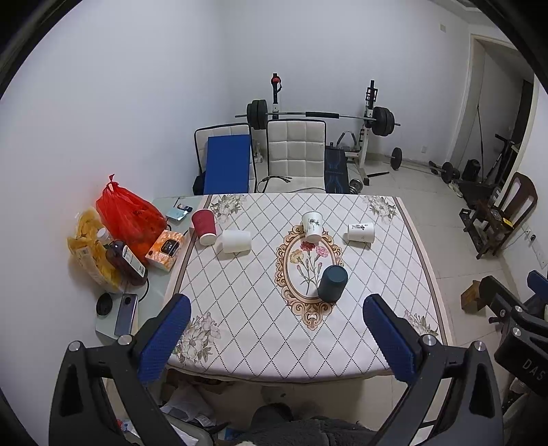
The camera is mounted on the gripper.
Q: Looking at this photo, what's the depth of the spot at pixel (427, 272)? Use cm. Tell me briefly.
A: Measured from the camera, the spot at pixel (427, 272) is 58.4 centimeters away.
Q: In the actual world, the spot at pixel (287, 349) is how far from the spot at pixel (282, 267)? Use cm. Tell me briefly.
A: The spot at pixel (287, 349) and the spot at pixel (282, 267) are 25.6 centimeters apart.
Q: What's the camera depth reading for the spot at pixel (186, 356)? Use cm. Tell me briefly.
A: From the lens, the spot at pixel (186, 356) is about 46.0 centimeters away.
